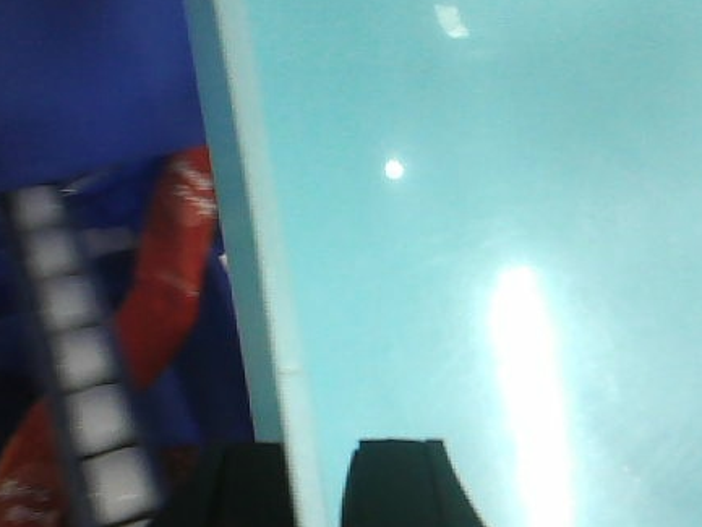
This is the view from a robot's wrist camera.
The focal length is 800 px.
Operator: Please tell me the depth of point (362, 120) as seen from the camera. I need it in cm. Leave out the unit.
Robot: 21.7
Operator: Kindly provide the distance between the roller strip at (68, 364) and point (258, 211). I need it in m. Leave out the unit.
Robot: 0.331
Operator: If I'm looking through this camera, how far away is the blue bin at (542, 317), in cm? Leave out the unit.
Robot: 22.1
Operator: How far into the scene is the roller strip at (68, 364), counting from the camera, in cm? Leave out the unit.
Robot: 42.4
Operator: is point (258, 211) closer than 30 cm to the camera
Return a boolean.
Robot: true
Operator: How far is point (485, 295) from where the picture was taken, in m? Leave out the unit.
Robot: 0.217
